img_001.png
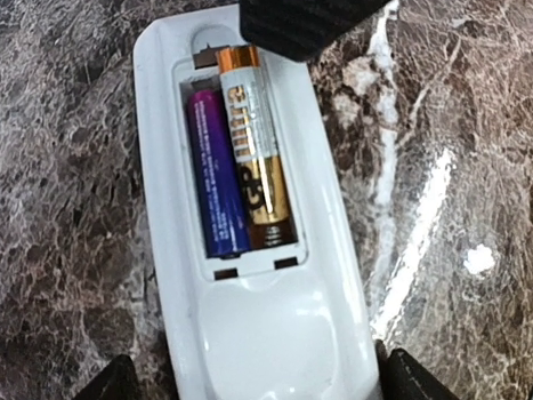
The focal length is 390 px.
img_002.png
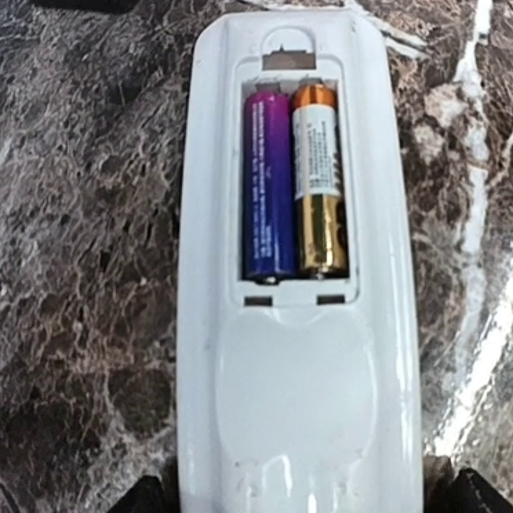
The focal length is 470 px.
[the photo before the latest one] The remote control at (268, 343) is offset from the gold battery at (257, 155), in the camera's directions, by 2mm to the right, 41mm down and 12mm back.
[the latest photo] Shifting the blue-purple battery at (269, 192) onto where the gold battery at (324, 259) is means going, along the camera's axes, 11mm to the right, 14mm down and 4mm back.
